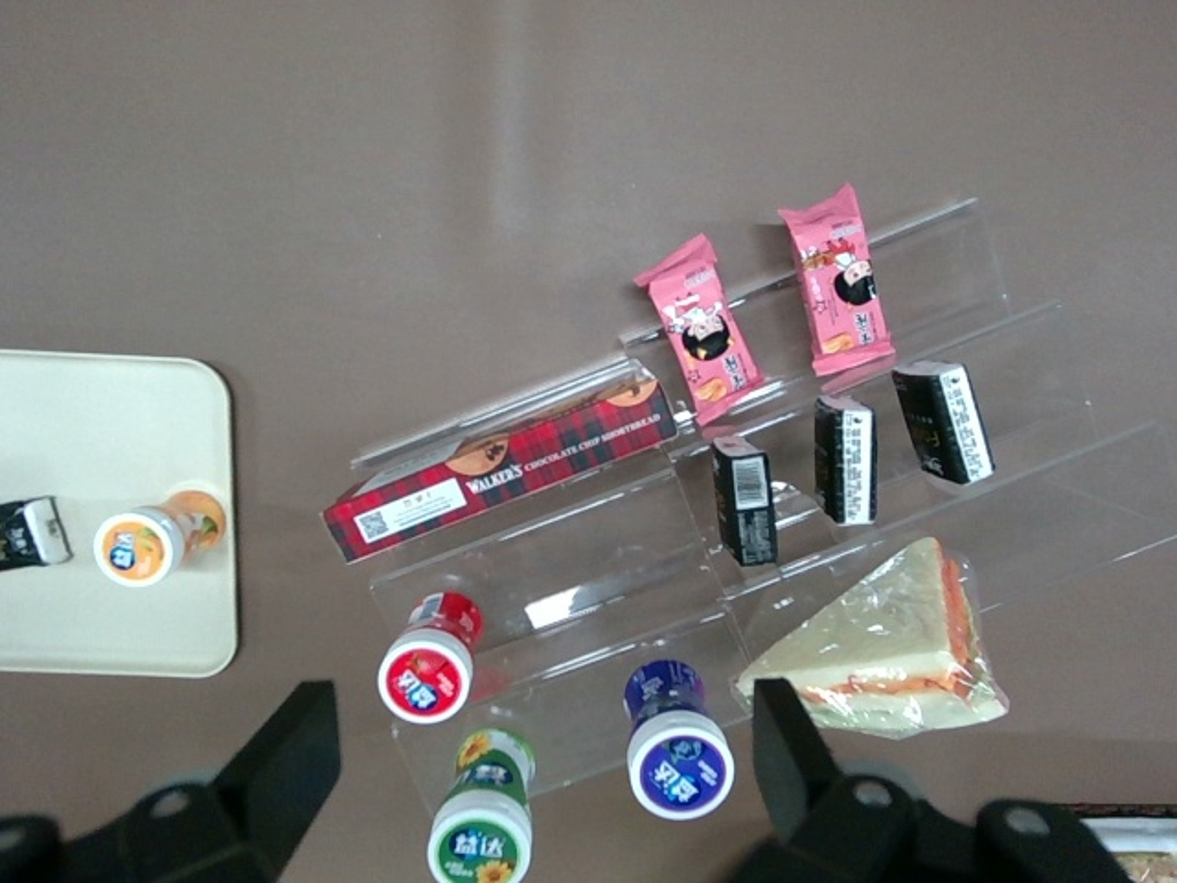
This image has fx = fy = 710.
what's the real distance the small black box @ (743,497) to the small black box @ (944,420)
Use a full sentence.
A string stretched from the small black box @ (743,497) to the small black box @ (944,420) would measure 13.2 centimeters.
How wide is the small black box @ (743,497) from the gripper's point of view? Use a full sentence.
Side to side, the width of the small black box @ (743,497) is about 3.4 centimeters.
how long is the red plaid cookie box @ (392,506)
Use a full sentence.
Along its longest axis, the red plaid cookie box @ (392,506) measures 23.5 centimeters.
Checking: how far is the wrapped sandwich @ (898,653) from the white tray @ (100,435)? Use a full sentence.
The distance from the wrapped sandwich @ (898,653) to the white tray @ (100,435) is 60.1 centimeters.
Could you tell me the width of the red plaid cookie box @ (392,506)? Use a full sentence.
The red plaid cookie box @ (392,506) is roughly 4.3 centimeters across.
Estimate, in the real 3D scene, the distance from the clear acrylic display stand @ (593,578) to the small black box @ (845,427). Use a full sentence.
The 3D distance between the clear acrylic display stand @ (593,578) and the small black box @ (845,427) comes to 24.5 centimeters.
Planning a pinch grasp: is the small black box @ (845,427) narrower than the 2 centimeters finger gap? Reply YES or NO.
NO
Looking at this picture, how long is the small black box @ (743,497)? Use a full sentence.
The overall length of the small black box @ (743,497) works out to 8.4 centimeters.
